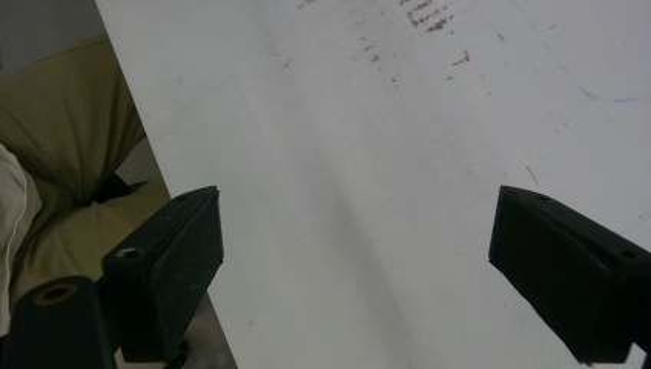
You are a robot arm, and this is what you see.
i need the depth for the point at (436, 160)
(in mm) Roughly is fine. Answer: Looks like 237 mm.
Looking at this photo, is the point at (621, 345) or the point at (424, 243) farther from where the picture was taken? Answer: It's the point at (424, 243).
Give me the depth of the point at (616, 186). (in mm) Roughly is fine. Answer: About 224 mm from the camera.
